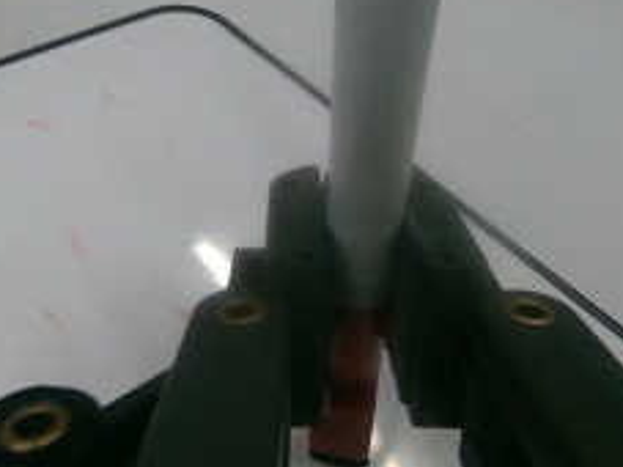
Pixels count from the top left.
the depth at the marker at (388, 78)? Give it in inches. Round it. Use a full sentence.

From the lens, the marker at (388, 78) is about 3 in away.

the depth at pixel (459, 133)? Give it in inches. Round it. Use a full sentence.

From the lens, pixel (459, 133) is about 7 in away.

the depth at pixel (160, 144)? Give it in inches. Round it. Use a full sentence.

From the lens, pixel (160, 144) is about 6 in away.

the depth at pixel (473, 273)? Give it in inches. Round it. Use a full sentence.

From the lens, pixel (473, 273) is about 3 in away.

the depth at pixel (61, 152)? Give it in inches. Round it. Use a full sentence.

From the lens, pixel (61, 152) is about 6 in away.

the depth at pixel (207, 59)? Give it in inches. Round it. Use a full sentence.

From the lens, pixel (207, 59) is about 7 in away.

